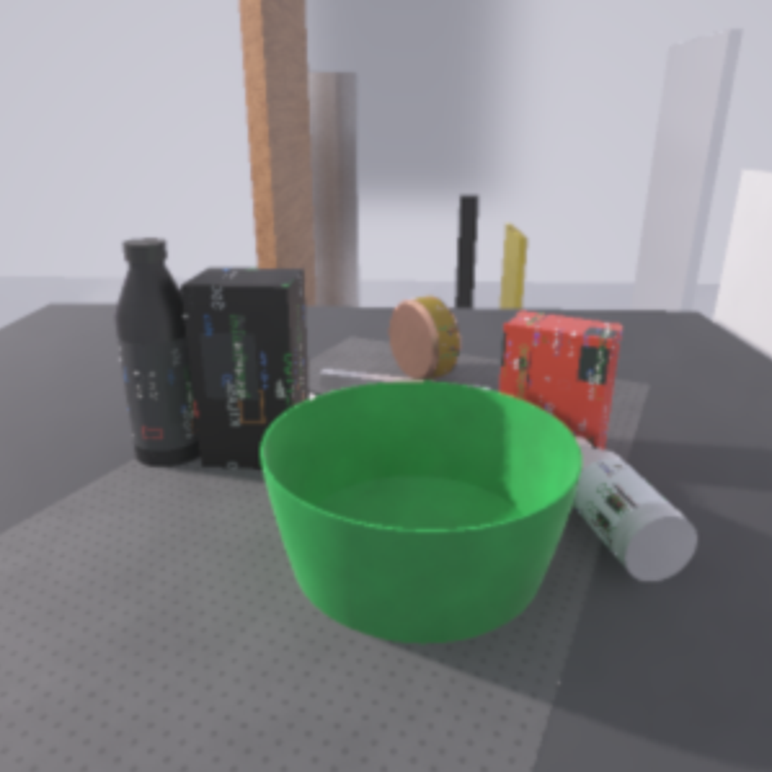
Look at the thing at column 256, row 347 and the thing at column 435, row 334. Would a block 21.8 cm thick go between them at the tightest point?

no

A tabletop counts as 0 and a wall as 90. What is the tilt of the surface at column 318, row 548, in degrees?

80

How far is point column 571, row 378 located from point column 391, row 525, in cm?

17.6

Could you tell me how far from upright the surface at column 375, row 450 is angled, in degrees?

12

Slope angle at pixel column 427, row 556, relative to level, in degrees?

82

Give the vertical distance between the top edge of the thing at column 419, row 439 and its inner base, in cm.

6.9

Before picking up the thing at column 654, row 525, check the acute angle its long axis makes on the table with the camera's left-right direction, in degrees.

79

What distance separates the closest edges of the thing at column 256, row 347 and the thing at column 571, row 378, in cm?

15.4

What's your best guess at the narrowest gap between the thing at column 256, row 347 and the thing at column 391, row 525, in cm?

4.1

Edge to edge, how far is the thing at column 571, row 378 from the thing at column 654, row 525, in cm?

1.1

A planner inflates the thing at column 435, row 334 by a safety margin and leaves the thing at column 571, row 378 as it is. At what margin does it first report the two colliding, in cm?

10.3

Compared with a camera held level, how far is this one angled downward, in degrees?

22

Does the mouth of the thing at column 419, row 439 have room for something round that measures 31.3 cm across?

no

